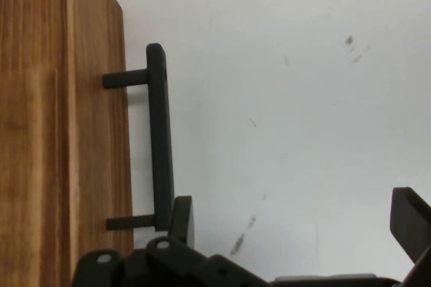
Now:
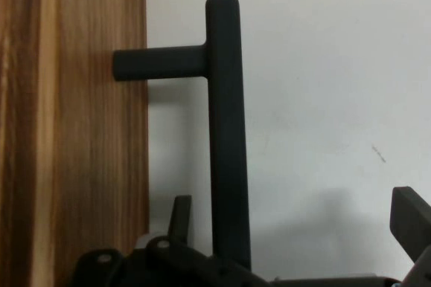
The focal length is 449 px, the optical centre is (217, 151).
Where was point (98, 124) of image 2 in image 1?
[96, 108]
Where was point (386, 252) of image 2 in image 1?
[257, 173]
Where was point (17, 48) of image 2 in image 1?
[60, 74]
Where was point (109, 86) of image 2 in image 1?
[101, 91]
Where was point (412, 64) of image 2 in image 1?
[269, 72]
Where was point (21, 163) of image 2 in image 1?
[64, 118]
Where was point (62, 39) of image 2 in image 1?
[77, 69]
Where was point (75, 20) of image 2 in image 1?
[82, 61]
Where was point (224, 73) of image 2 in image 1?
[155, 81]
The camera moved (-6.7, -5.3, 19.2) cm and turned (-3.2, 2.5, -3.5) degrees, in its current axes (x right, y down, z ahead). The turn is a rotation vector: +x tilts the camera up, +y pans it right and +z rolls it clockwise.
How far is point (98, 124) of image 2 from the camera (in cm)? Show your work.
In image 1: (96, 108)
Lens distortion: small
Corrected for the turn = (96, 108) rotated by (3.2, -2.5, 3.5) degrees = (77, 74)
Disparity in y = 74 − 124 = -50 px
Pixels from centre = 74 − 151 = -77 px
Depth = (focal length × move down − pixels from centre × move ahead) ÷ disparity = (449 × (-5.3) − (-77) × 19.2) ÷ (-50) = (-2379.7 − (-1478.4)) ÷ (-50) = -901.3 ÷ (-50) = 18.0 cm
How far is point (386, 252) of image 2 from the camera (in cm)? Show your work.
In image 1: (257, 173)
Lens distortion: small
Corrected for the turn = (257, 173) rotated by (3.2, -2.5, 3.5) degrees = (237, 150)
Disparity in x = 237 − 386 = -149 px
Pixels from centre = 237 − 217 = 20 px
Depth = (focal length × move right − pixels from centre × move ahead) ÷ disparity = (449 × (-6.7) − 20 × 19.2) ÷ (-149) = (-3008.3 − 384) ÷ (-149) = -3392.3 ÷ (-149) = 22.8 cm
